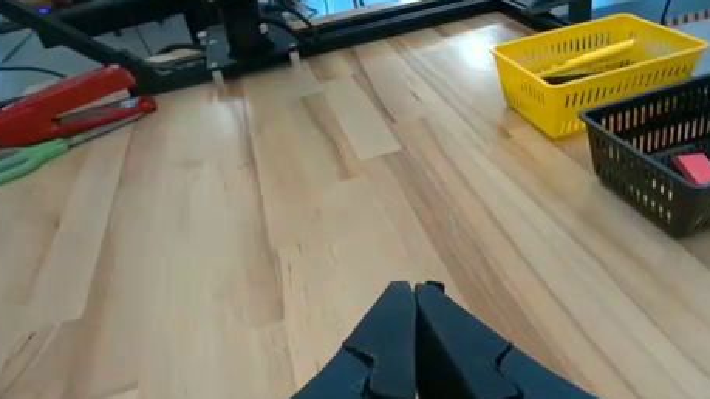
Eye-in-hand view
The estimated distance from the spot at pixel [10, 310] to the pink eraser at [695, 167] is 519 mm.
The range from the camera to the pink eraser at [695, 167] is 364 mm.
Relative to the camera, the spot at pixel [191, 231] sits at a depth of 419 mm.
Ranking the spot at pixel [460, 25] and the spot at pixel [699, 339] by depth, the farther comes out as the spot at pixel [460, 25].
